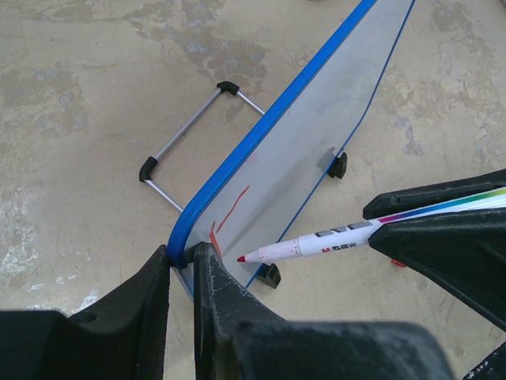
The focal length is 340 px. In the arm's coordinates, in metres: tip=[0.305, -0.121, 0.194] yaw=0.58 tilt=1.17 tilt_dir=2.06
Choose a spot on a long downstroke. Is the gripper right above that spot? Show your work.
Long downstroke: pixel (230, 214)
Where the gripper would land: (187, 248)
Gap right in the picture ≈ 0.019 m
Gap up in the picture ≈ 0.016 m
Picture right, in the arm's axes = (cos(yaw), sin(yaw)) = (cos(0.58), sin(0.58)) = (0.836, 0.548)
Picture up, in the arm's axes = (-sin(yaw), cos(yaw)) = (-0.548, 0.836)
Move = gap right × picture right + gap up × picture up = 0.019 × (0.836, 0.548) + 0.016 × (-0.548, 0.836) = (0.007, 0.024) m
Target = tip + move = (0.305, -0.121) + (0.007, 0.024) = (0.312, -0.097) m
Distance to move = √(0.007² + 0.024²) = 0.025 m
Lined up (within 0.02 m)? 0.025 ≥ 0.02, so no
